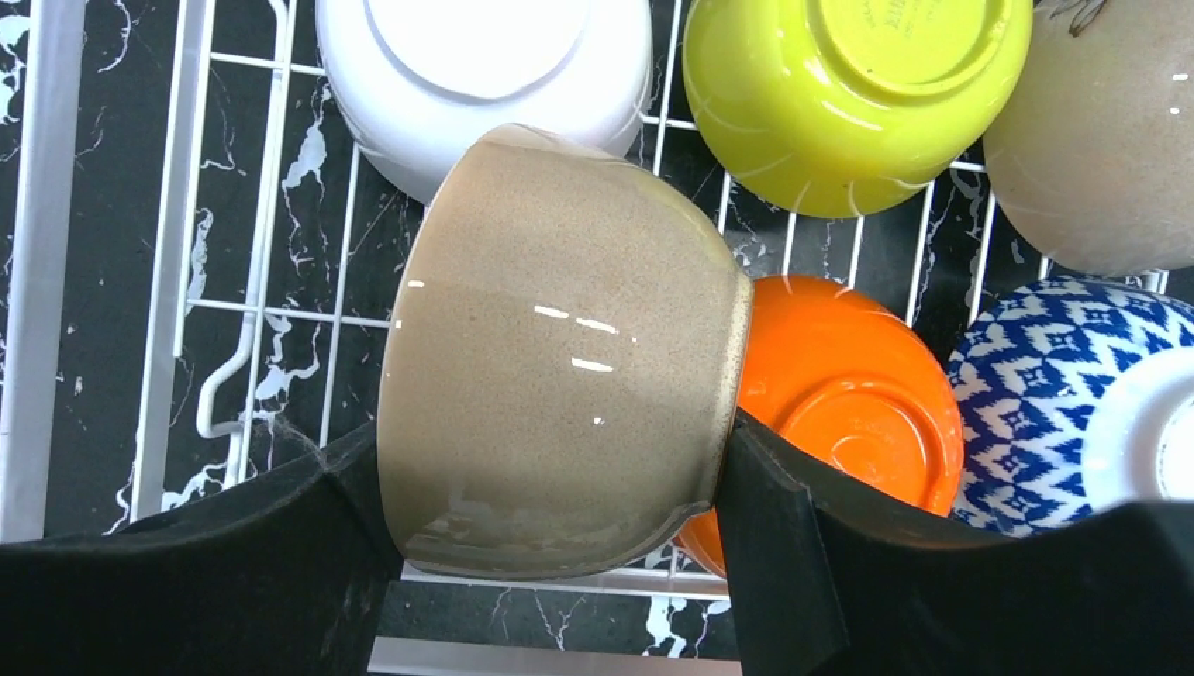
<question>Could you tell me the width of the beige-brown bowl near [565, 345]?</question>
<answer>6 cm, roughly.</answer>
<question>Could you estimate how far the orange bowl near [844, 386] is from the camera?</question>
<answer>Roughly 18 cm from the viewpoint.</answer>
